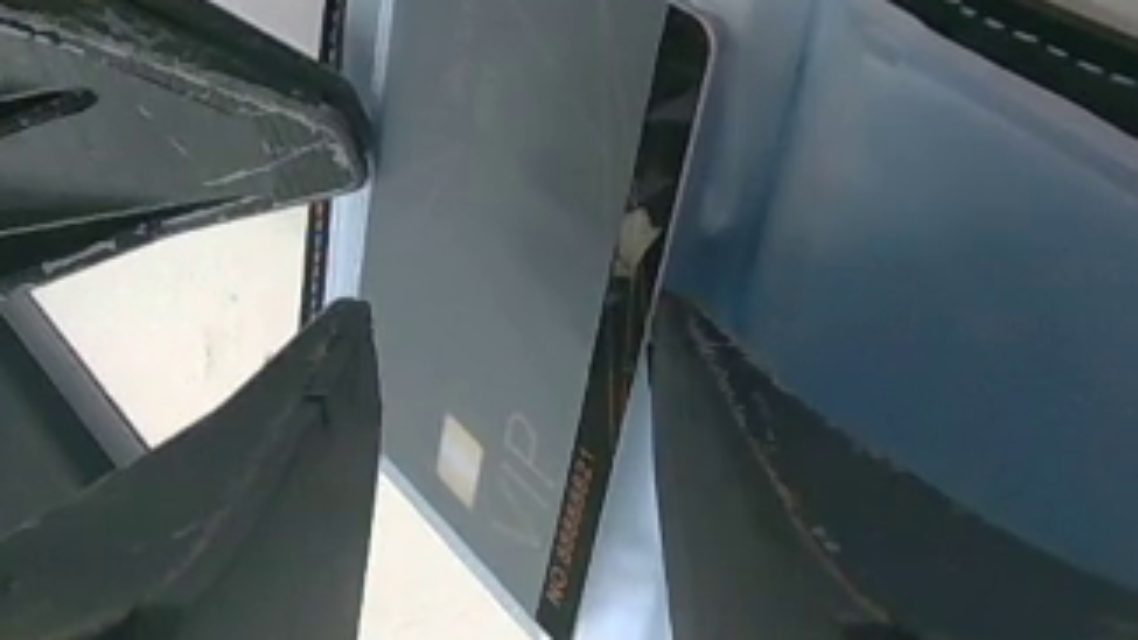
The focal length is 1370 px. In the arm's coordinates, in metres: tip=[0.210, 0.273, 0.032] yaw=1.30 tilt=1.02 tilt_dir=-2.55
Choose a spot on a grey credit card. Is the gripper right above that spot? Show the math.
Grey credit card: pixel (544, 78)
Spot straight below the gripper: (608, 295)
Gap right in the picture ≈ -0.012 m
Gap up in the picture ≈ 0.023 m
Picture right, in the arm's axes = (cos(yaw), sin(yaw)) = (cos(1.30), sin(1.30)) = (0.267, 0.964)
Picture up, in the arm's axes = (-sin(yaw), cos(yaw)) = (-0.964, 0.267)
Move = gap right × picture right + gap up × picture up = -0.012 × (0.267, 0.964) + 0.023 × (-0.964, 0.267) = (-0.025, -0.005) m
New position = tip + move = (0.210, 0.273) + (-0.025, -0.005) = (0.185, 0.268) m
Distance to move = √((-0.025)² + (-0.005)²) = 0.025 m
Lined up (within 0.02 m)? 0.025 ≥ 0.02, so no
